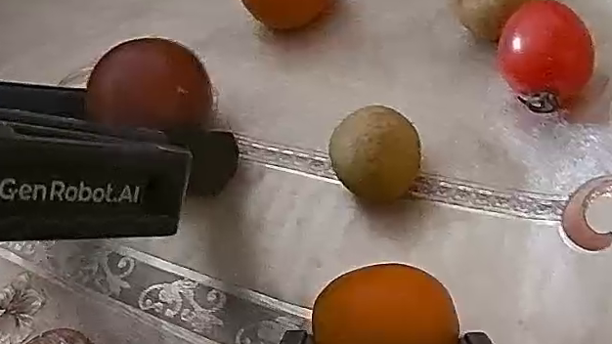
Moving the dark red tomato at (x=546, y=47) which way, right or left, would make it less off-centre in the picture?
left
A hand reaching in from which edge of the photo is more likely to knock the dark red tomato at (x=546, y=47), left or right?
right
